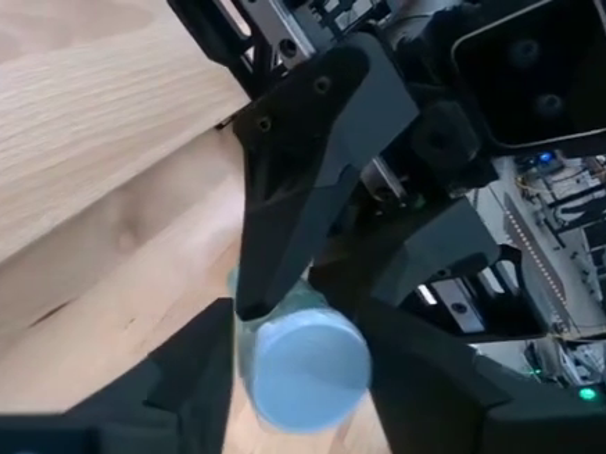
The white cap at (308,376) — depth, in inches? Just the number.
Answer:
3.7
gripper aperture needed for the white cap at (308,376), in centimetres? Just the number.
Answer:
2.6
